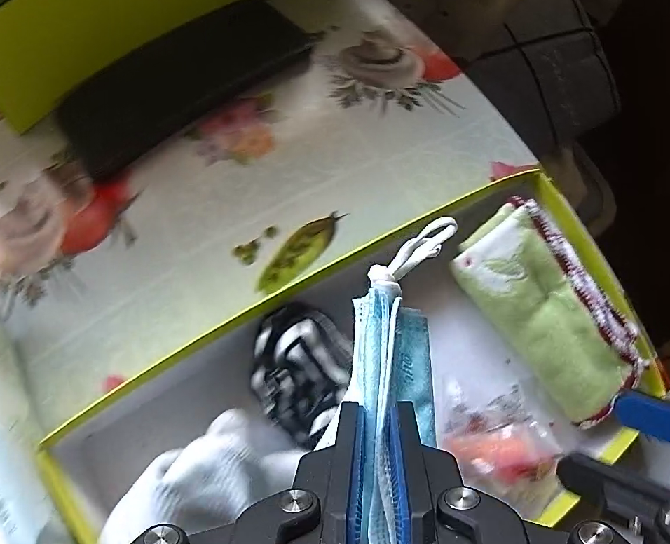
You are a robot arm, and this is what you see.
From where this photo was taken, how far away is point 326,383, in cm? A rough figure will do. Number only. 17
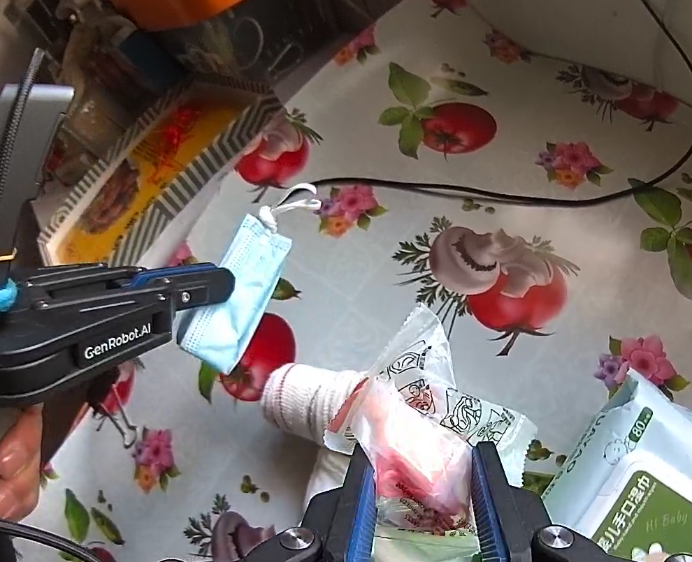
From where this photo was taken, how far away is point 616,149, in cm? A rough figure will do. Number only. 30
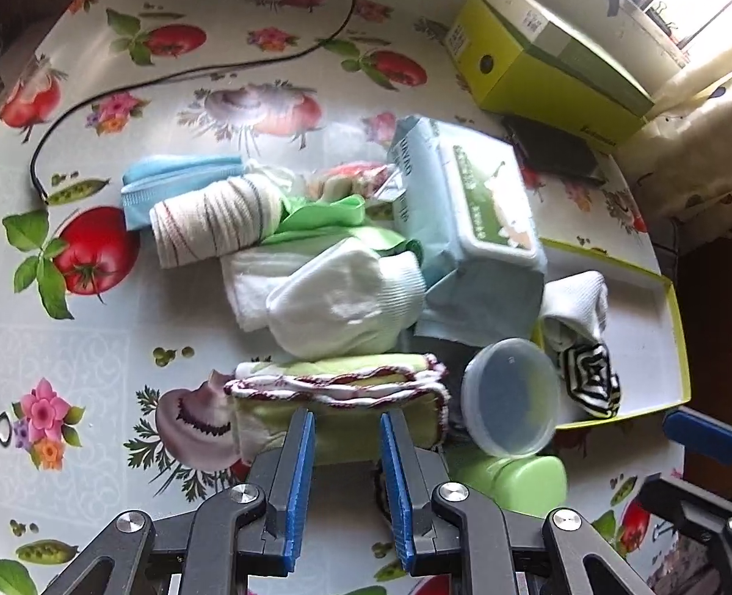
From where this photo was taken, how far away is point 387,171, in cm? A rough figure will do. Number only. 24
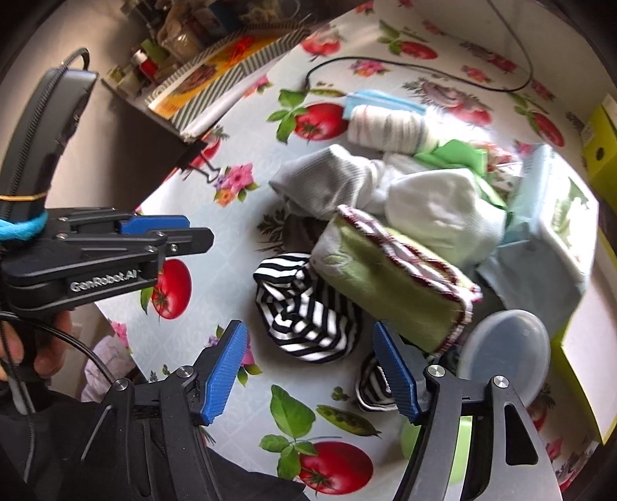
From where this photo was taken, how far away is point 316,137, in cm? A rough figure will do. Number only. 23
